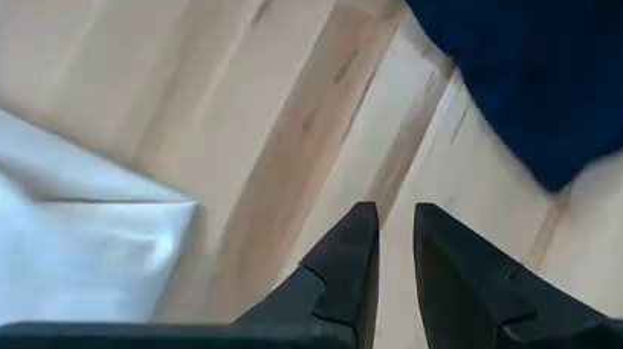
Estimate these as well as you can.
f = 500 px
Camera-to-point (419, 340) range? roughly 30.3 centimeters
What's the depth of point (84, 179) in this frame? roughly 30.0 centimeters
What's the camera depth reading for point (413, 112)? roughly 31.1 centimeters
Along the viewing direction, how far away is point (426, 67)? roughly 31.2 centimeters
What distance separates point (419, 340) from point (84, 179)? roughly 22.1 centimeters
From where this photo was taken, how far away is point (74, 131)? roughly 32.4 centimeters
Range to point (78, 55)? roughly 32.7 centimeters
